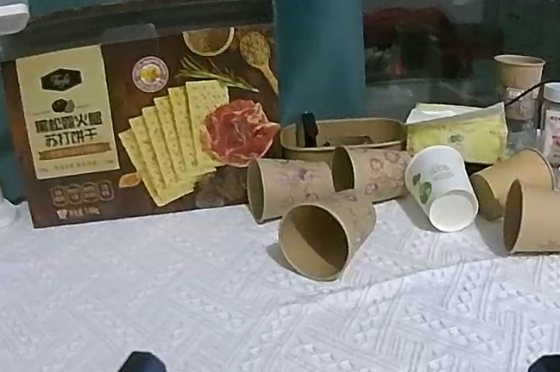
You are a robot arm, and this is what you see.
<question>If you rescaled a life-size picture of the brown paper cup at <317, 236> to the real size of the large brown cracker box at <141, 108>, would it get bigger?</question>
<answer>Yes</answer>
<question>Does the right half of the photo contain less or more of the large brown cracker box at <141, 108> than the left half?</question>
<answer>Less</answer>
